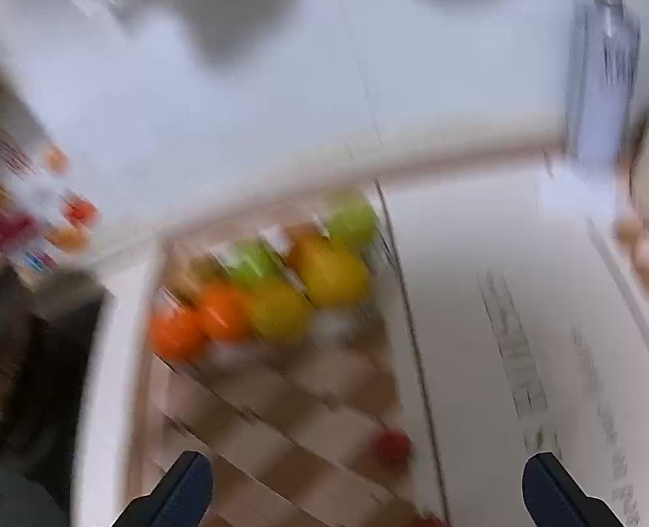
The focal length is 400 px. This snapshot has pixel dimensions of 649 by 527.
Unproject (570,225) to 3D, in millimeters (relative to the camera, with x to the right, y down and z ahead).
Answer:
(274, -55, 391)

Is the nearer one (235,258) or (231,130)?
(235,258)

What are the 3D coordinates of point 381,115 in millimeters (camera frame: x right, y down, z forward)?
(67, -193, 486)

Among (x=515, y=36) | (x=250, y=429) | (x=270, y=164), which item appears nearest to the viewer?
(x=250, y=429)

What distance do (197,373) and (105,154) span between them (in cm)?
32.8

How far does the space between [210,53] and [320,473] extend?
1.485ft

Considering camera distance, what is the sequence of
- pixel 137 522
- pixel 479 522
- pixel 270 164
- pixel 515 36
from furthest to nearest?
pixel 270 164 → pixel 515 36 → pixel 479 522 → pixel 137 522

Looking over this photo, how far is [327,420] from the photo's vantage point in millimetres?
338

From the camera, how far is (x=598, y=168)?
1.390ft

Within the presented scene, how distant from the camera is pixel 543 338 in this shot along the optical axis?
0.32 m

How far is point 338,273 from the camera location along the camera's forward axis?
1.178 ft

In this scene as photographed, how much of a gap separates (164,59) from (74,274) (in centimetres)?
42.0

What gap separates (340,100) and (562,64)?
0.963ft

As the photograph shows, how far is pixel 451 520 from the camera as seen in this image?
25.0 centimetres

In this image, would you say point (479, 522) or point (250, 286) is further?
point (250, 286)

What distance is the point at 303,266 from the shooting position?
377mm

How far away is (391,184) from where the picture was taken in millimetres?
514

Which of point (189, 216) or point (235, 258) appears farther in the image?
point (189, 216)

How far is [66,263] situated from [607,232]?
0.81 meters

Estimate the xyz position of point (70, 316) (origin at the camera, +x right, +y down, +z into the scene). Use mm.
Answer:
(-436, 65, 577)

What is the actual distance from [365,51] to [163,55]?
0.754 feet

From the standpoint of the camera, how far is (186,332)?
388mm

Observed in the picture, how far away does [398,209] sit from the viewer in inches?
18.87
